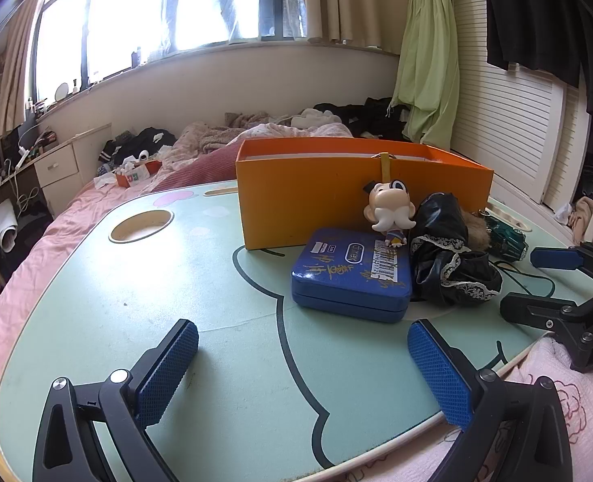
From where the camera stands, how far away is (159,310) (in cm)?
12.8

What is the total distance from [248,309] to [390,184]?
0.367ft

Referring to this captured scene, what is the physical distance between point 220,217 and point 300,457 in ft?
0.705

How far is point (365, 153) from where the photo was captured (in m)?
0.282

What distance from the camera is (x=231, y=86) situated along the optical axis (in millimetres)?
1148

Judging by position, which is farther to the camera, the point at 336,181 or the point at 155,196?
the point at 155,196

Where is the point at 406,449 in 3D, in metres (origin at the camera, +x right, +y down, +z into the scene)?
(0.042, 0.080, 0.064)

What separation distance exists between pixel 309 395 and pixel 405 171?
16.2cm

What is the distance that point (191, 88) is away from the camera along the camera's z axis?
3.659 feet

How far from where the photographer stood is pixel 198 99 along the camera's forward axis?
115.2 cm

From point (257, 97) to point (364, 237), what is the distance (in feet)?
4.379

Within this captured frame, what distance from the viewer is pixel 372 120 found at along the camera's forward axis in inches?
46.26

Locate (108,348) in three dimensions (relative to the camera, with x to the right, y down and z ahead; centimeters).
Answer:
(-10.3, 5.7, 9.8)

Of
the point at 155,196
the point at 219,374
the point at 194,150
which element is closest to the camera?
the point at 219,374

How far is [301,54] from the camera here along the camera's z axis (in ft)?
3.585

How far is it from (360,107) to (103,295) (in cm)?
142.1

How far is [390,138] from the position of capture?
1155 mm

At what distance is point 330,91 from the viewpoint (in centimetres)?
122.0

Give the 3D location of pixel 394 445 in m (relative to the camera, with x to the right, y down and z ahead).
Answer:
(0.036, 0.075, 0.064)

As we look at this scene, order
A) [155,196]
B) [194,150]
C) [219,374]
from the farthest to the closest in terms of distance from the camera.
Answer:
[194,150] → [155,196] → [219,374]

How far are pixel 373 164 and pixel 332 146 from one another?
0.409ft

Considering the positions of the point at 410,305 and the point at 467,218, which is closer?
the point at 410,305
